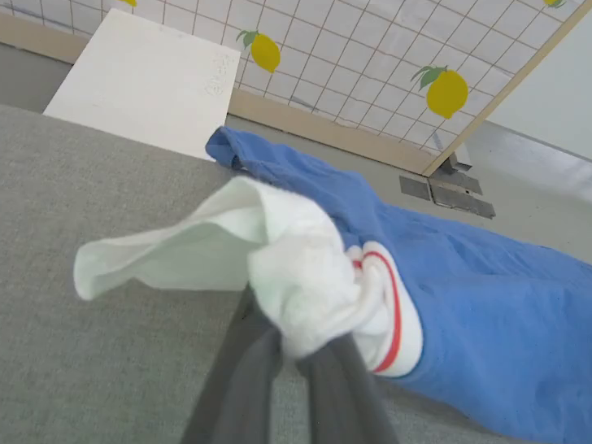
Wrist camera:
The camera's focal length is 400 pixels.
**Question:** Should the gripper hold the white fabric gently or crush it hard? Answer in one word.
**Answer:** Gently

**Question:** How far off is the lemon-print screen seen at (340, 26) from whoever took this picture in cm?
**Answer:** 64.4

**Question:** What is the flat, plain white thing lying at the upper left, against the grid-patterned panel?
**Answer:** A sheet of paper or card

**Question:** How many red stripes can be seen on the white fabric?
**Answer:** There are two red stripes on the white fabric.

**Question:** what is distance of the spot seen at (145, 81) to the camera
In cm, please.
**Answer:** 56.7

